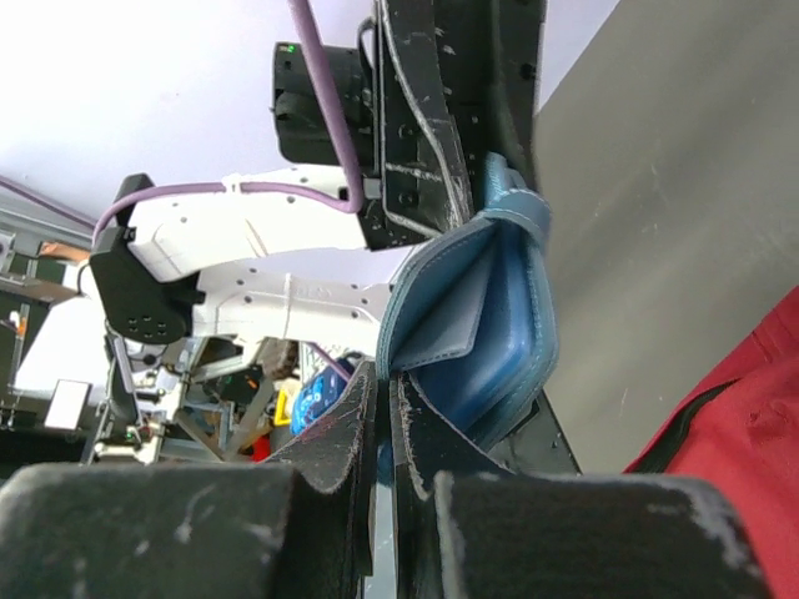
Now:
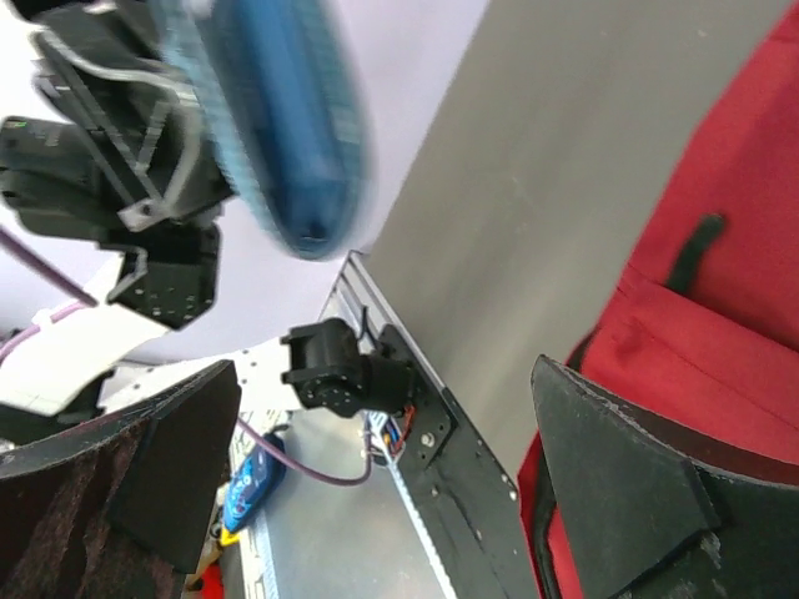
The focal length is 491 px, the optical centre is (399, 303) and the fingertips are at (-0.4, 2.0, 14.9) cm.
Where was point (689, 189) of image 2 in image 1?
out of view
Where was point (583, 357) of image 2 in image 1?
[700, 410]
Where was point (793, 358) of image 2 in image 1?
out of view
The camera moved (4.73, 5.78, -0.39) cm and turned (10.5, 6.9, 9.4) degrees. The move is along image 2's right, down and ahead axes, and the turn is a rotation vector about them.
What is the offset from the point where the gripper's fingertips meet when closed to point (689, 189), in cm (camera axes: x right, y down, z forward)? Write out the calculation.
In image 1: out of view, so can't triangulate
Estimated depth ≈ 29.5 cm
Right of the camera ≈ 17.7 cm
Down from the camera ≈ -7.0 cm
Offset = (right, down, depth) - fingertips = (17.7, -7.0, 29.5) - (-0.4, 2.0, 14.9) = (18.1, -9.0, 14.6) cm
Would closing now pinch that exact spot? no
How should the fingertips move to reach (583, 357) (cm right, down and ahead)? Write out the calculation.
In image 1: (700, 410)
Lens distortion: small
With the camera's turn undone = (700, 410) rotated by (-10.5, -6.9, -9.4) degrees = (656, 452)
Shift in y = 452 - 357 = 95 px
Pixels from centre = 452 - 303 = 149 px
Depth = (focal length * move down - pixels from centre * move ahead) / shift = (491 * 5.78 - 149 * (-0.39)) / 95 = (2837.98 - (-58.11)) / 95 = 2896.09 / 95 = 30.5 cm
Right of the camera = (x - centre x) * depth / focal length = (583 - 399) * 30.5 / 491 = 11.4 cm
Down from the camera = (y - centre y) * depth / focal length = (357 - 303) * 30.5 / 491 = 3.4 cm
Offset = (right, down, depth) - fingertips = (11.4, 3.4, 30.5) - (-0.4, 2.0, 14.9) = (11.8, 1.4, 15.6) cm
Would closing now pinch that exact spot? no
